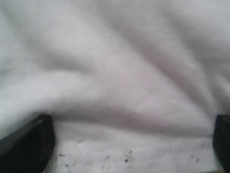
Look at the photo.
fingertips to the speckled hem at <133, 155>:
0.5 in
